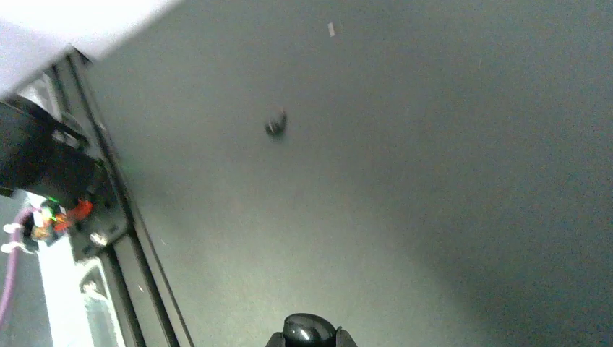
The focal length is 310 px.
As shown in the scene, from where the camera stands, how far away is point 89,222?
348 millimetres

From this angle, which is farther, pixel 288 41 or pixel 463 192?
pixel 288 41

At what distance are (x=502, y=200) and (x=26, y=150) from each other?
1.336 ft

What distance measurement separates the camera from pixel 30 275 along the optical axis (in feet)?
1.146

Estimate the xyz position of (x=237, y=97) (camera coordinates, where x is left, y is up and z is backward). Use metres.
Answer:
(0.079, 0.092, -0.376)

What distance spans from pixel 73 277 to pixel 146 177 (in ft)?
0.422

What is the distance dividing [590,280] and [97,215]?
0.449 m

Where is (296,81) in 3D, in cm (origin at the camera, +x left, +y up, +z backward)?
(0.7, 10.7, -36.1)

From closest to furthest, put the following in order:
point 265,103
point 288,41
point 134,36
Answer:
point 265,103 → point 288,41 → point 134,36

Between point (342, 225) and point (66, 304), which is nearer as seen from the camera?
point (342, 225)

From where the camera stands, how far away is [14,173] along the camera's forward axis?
0.274 meters

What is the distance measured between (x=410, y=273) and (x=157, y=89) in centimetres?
38.8

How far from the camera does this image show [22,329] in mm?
323

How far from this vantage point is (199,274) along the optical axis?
0.294 metres

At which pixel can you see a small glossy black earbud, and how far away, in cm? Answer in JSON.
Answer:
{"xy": [309, 330], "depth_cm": 10.0}

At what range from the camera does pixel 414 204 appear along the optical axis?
0.266 metres

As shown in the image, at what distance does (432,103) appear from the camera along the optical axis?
0.987 feet

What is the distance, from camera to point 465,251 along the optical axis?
24.0 centimetres
